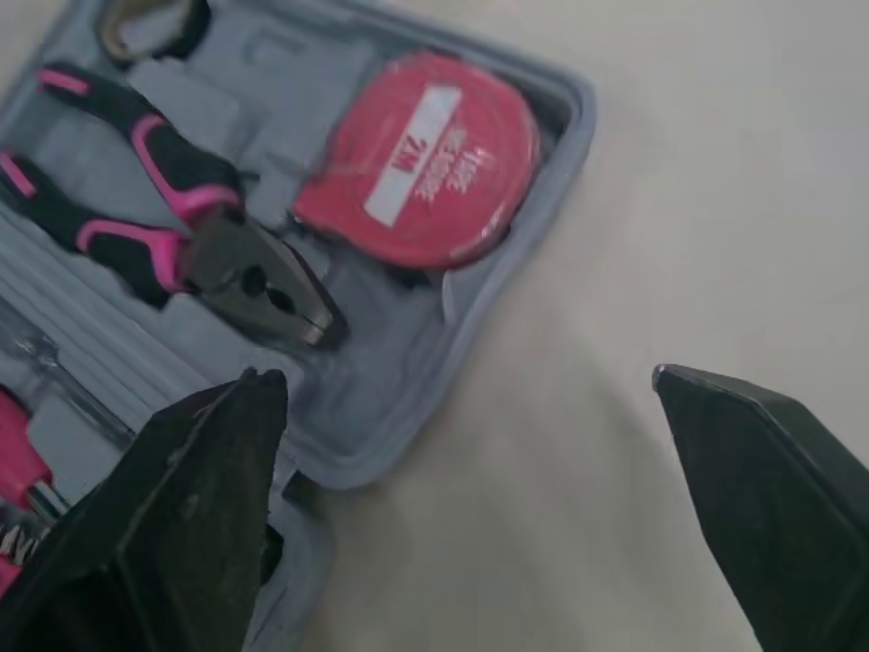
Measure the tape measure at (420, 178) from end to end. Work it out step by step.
Real span ≈ 5.8 cm
Edge pixels: (379, 257), (478, 68)
Span in the image = sqrt((478 - 379)^2 + (257 - 68)^2) = 213 px
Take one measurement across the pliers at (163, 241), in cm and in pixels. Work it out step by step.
Real span ≈ 4.8 cm
Edge pixels: (129, 287), (225, 160)
Span in the image = sqrt((225 - 129)^2 + (287 - 160)^2) = 159 px
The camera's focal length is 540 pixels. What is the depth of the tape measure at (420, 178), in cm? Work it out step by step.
Depth = focal length * real span / span in the image = 540 * 5.8 / 213 = 14.7 cm
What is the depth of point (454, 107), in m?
0.142
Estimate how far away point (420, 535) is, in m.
0.141
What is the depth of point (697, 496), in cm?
8.6
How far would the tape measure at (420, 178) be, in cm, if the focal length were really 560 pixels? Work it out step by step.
Depth = focal length * real span / span in the image = 560 * 5.8 / 213 = 15.2 cm
